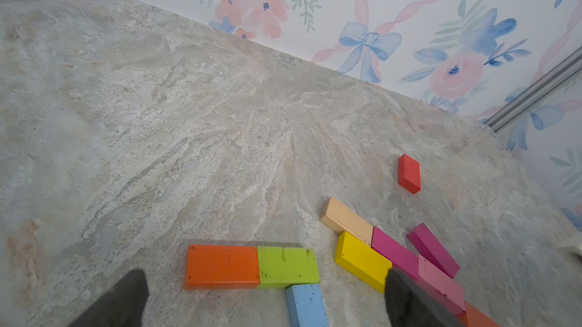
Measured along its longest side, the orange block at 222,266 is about 0.058 meters.
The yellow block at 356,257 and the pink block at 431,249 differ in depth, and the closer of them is the yellow block.
